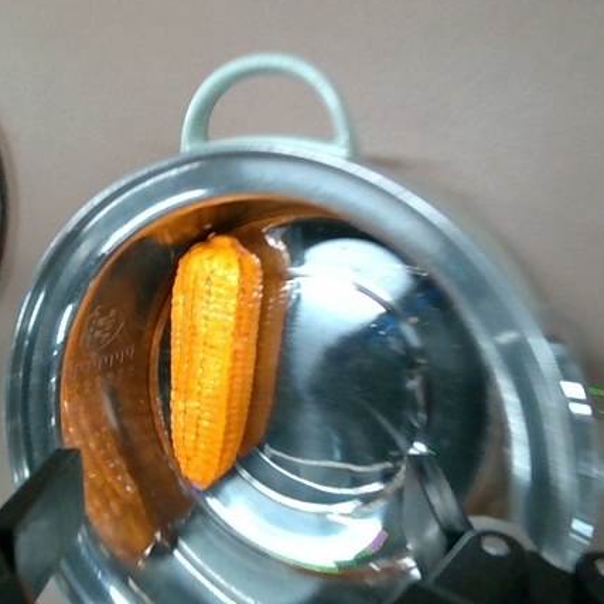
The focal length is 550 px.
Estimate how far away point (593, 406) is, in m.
0.286
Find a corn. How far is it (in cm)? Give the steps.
Position in the image: (215, 358)
Endpoints: (192, 483), (228, 235)
Apparent size = √((228 - 192)² + (483 - 235)²) = 251 px
Real size ≈ 13.0 cm
Depth = focal length · real size / apparent size = 550 · 13.0 / 251 = 28.5 cm
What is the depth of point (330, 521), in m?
0.299
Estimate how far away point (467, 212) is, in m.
0.303
